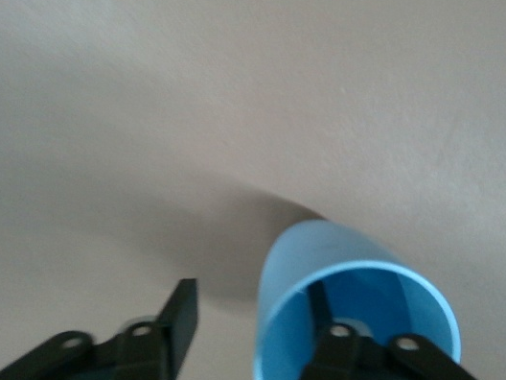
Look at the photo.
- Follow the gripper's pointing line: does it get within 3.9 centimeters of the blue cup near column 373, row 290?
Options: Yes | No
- No
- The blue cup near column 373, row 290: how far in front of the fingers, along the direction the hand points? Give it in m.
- 0.020 meters.
